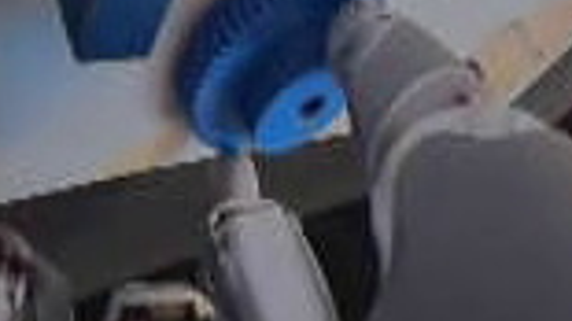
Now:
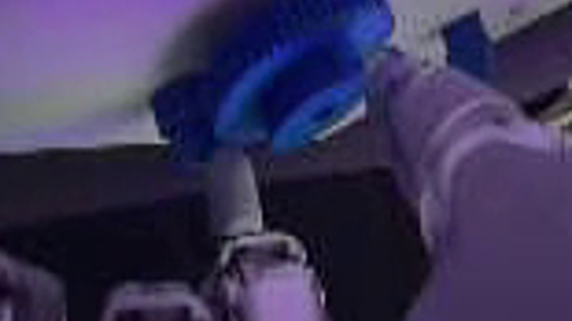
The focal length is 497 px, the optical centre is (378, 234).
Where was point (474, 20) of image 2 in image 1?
out of view
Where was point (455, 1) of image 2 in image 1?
out of view
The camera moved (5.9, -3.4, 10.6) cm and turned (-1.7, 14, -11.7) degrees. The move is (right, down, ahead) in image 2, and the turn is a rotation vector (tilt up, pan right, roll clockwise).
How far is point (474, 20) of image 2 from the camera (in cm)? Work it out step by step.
Match in image 1: out of view, so can't triangulate
Depth by eye ≈ 20.5 cm
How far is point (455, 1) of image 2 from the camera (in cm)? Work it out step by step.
Match in image 1: out of view, so can't triangulate
Depth by eye ≈ 18.8 cm
